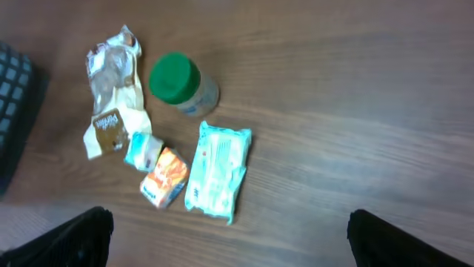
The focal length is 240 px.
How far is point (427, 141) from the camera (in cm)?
25.3
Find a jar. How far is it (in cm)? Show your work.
Location: (183, 87)
Edge pixels: (155, 64), (212, 108)
Size in pixels = √((212 − 155)² + (108 − 64)²) = 72 px
Physical size ≈ 9.7 cm
Depth = focal length × physical size ÷ size in pixels = 240 × 9.7 ÷ 72 = 32.3 cm
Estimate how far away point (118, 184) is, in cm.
41.1
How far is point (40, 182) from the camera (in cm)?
49.9
